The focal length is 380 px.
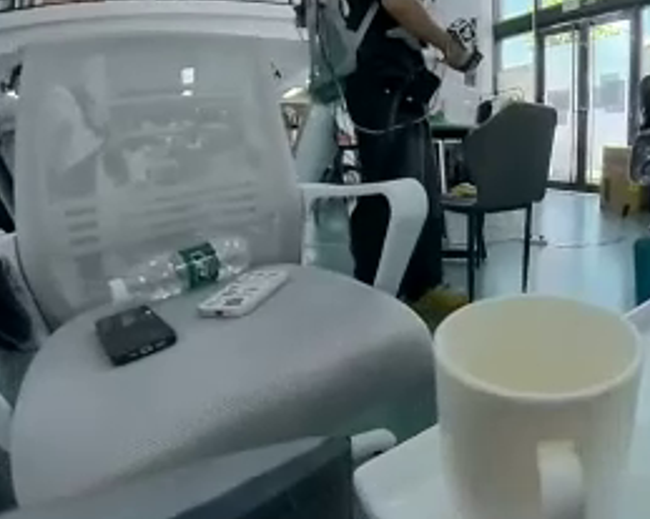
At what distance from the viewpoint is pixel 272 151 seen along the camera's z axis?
0.706 meters

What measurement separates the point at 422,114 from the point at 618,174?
3.024 metres

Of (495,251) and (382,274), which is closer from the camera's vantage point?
(382,274)

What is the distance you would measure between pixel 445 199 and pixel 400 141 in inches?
19.34

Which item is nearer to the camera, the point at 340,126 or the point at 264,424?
the point at 264,424

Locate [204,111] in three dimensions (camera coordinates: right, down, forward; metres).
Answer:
(-0.216, -0.243, 0.672)

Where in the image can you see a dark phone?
(131, 332)

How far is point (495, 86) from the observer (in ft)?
16.585

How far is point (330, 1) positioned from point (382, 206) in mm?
738

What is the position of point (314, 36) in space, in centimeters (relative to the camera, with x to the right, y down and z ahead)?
(-7.7, -69.1, 115.1)

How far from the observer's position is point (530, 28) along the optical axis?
165.53 inches

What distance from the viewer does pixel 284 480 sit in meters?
0.069

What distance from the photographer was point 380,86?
3.614 ft

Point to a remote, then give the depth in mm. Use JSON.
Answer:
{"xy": [252, 292], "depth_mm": 534}

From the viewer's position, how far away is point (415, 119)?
1.135 m

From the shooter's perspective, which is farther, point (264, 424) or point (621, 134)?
point (621, 134)

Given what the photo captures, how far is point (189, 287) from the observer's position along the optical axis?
618 millimetres

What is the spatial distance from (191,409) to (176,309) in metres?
0.228

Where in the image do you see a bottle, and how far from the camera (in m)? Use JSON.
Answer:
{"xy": [181, 264], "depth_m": 0.613}

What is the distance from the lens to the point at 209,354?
407 mm
